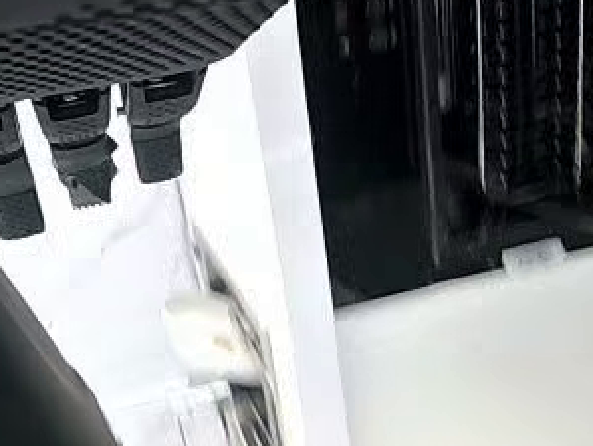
(1) In this picture, how far from the camera is the spot at (480, 119)?
[a] 51.8 centimeters
[b] 95.1 centimeters
[c] 174.4 centimeters
Solution: a
(2) hey which is further back, the spot at (435, 288) or the spot at (98, 445)
[a] the spot at (435, 288)
[b] the spot at (98, 445)
Solution: a
(3) please estimate depth for the spot at (209, 28)
[a] 14.4 centimeters
[b] 28.7 centimeters
[c] 3.6 centimeters
[d] 7.3 centimeters
Solution: d
